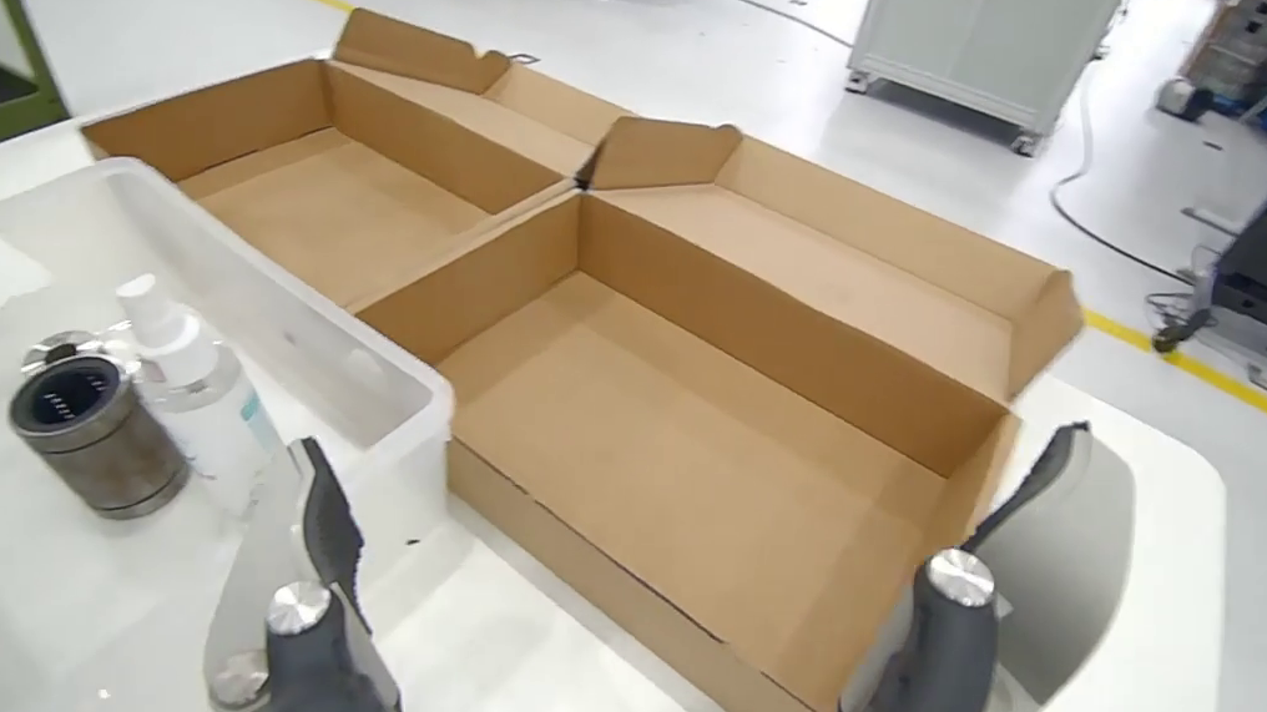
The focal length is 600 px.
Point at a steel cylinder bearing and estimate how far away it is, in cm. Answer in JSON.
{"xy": [96, 439], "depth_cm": 26.4}
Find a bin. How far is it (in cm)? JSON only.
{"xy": [289, 316], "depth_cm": 30.7}
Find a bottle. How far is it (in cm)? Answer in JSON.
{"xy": [196, 380], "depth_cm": 24.3}
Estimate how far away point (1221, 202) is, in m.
2.30
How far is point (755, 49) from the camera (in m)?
2.81
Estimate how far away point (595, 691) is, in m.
0.27
